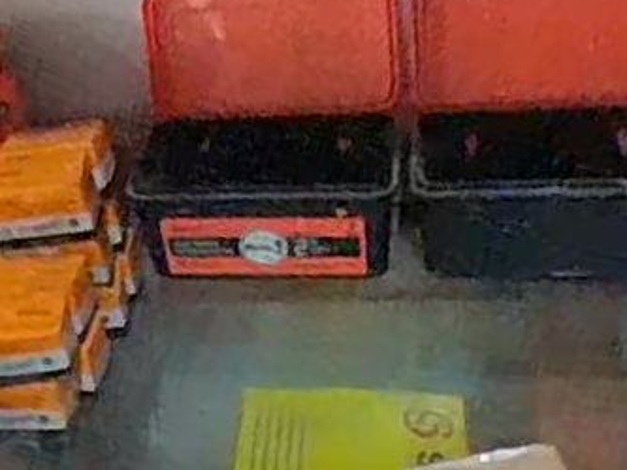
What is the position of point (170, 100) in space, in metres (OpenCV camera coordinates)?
(-0.084, -0.079, 0.653)

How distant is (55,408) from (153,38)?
22.8cm

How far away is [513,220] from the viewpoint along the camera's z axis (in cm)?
60.0

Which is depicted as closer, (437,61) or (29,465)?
(29,465)

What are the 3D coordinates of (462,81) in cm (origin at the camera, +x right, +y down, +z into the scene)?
(8.2, -8.5, 62.7)

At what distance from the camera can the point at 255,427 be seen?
0.715 m

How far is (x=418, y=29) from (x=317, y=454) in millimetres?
269

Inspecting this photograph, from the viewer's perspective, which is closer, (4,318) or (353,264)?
(4,318)

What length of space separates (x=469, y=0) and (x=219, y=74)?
0.146 metres

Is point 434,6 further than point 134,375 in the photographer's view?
No

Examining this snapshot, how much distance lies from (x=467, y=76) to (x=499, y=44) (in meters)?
0.024

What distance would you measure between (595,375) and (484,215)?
4.02 inches

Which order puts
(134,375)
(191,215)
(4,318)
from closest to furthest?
(4,318), (191,215), (134,375)

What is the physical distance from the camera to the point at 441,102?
0.629 meters

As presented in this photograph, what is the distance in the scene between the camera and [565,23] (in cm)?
61.4

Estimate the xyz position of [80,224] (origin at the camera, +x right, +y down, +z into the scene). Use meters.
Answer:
(-0.112, -0.005, 0.531)

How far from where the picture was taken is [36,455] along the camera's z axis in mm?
518

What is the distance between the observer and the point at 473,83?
2.055 feet

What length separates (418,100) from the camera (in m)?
0.630

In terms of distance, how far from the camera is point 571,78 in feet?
2.034

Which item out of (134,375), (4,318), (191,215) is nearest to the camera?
(4,318)

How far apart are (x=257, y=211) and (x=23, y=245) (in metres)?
0.126

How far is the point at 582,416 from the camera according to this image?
23.68 inches
